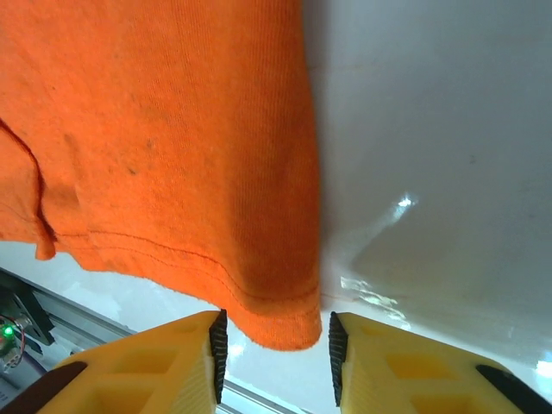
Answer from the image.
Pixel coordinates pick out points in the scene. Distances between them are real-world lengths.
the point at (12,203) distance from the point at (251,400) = 16.0 cm
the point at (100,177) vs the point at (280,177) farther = The point at (100,177)
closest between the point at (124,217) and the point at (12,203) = The point at (124,217)
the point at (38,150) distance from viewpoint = 14.2 cm
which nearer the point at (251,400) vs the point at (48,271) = The point at (251,400)
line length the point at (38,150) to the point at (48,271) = 11.3 cm
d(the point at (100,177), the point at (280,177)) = 7.7 cm
